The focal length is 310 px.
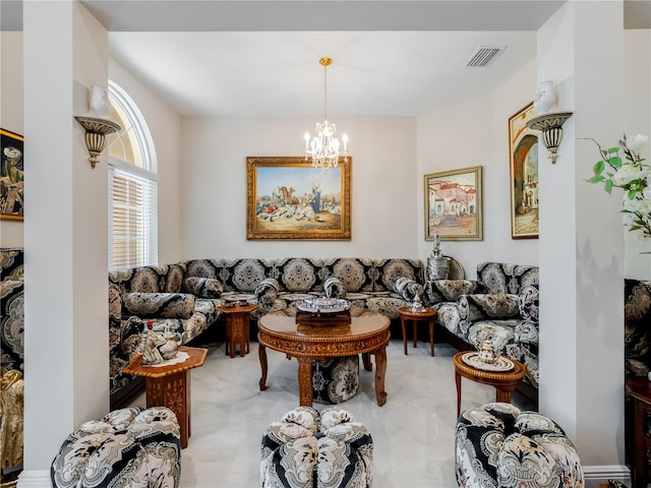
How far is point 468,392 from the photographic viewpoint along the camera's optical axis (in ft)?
8.93

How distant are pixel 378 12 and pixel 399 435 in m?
2.69

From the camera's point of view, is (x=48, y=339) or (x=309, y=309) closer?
(x=48, y=339)

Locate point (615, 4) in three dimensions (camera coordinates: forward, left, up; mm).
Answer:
(1650, -1548, 1277)

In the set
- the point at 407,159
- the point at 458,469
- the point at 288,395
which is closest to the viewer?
the point at 458,469

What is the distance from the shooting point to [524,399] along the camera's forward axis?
101 inches

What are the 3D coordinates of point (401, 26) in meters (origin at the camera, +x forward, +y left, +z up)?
(1.93, -0.47, 1.36)

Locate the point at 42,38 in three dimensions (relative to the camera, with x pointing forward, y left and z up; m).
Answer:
(1.62, 1.48, 1.08)

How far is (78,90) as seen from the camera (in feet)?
5.45

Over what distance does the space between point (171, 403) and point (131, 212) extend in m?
3.02

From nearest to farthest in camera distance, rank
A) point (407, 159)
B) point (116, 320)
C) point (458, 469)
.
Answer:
point (458, 469)
point (116, 320)
point (407, 159)

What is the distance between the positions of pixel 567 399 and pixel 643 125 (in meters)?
2.26

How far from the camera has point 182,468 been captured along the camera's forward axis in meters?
1.83

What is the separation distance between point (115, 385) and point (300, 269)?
300 centimetres

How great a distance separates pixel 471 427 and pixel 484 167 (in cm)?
374

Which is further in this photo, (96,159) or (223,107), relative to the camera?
(223,107)

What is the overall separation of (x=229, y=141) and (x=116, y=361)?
12.9 feet

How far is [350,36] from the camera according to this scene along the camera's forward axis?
295cm

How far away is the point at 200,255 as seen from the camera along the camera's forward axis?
16.9ft

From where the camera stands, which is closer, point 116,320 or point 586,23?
point 586,23

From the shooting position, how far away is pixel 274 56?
333 centimetres

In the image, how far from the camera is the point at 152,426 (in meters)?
1.50

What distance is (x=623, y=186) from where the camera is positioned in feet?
4.42
